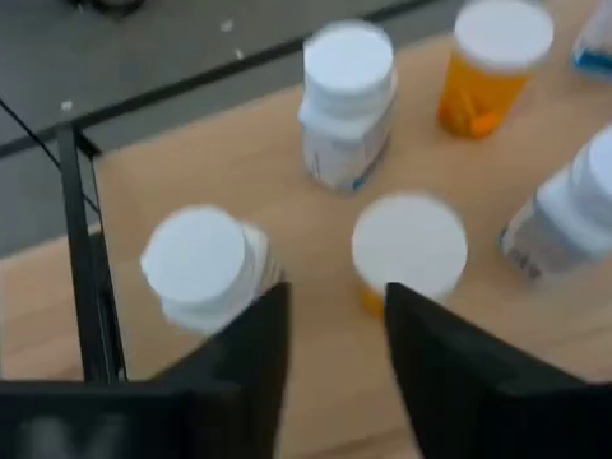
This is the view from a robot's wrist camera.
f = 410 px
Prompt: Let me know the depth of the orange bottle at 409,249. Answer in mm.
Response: 162

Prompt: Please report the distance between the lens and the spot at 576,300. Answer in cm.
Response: 21.2

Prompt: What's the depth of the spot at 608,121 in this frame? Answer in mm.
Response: 245

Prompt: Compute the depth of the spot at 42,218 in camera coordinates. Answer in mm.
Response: 1456

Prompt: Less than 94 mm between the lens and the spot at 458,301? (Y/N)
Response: N

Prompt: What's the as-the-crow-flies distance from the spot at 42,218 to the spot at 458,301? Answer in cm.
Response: 160.5

